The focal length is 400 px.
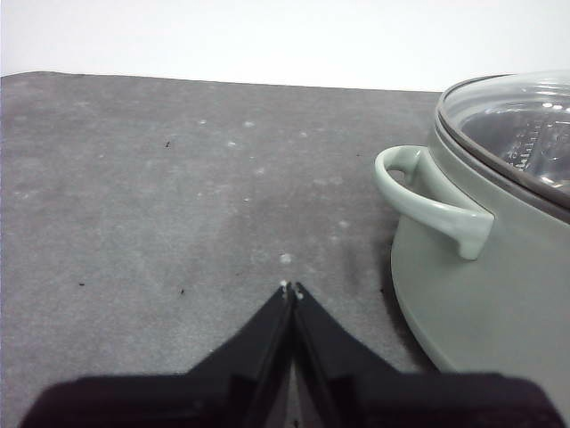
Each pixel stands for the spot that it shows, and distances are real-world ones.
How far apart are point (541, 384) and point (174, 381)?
0.575ft

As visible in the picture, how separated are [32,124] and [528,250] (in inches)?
22.92

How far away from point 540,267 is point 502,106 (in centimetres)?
16.6

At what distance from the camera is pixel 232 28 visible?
0.681 m

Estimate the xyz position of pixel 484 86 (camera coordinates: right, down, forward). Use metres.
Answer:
(0.132, -0.088, 0.279)

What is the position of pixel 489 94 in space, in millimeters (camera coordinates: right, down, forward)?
(136, -83, 280)

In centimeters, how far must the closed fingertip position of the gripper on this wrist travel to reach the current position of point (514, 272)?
10.1

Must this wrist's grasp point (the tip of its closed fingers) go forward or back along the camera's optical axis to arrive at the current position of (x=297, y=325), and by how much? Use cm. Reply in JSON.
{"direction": "back", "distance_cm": 2.8}

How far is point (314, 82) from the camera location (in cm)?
73.4

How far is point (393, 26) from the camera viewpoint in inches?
26.93

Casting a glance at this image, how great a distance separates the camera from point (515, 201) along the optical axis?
0.164 m

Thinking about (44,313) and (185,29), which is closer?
(44,313)

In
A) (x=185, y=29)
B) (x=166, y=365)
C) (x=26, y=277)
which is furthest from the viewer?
(x=185, y=29)

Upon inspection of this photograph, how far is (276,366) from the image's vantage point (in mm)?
96

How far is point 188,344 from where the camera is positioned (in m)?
0.256

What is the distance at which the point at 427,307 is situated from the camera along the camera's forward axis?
227 millimetres

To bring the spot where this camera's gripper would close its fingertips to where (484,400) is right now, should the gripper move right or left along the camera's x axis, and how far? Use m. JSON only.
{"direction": "right", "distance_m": 0.025}

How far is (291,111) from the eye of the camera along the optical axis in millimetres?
618

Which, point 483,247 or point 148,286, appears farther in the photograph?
point 148,286

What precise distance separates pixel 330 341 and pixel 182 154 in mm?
421

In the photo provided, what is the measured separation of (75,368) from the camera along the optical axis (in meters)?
0.239

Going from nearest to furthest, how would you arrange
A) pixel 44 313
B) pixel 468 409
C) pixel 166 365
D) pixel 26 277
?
pixel 468 409 < pixel 166 365 < pixel 44 313 < pixel 26 277

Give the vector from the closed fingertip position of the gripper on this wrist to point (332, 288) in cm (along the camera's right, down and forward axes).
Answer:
(3.1, 2.9, 17.2)

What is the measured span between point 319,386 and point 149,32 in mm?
735

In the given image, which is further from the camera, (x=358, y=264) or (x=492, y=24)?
(x=492, y=24)

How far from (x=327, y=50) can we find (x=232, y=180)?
0.390 meters

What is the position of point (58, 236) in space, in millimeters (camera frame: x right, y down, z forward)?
(-194, 18, 338)
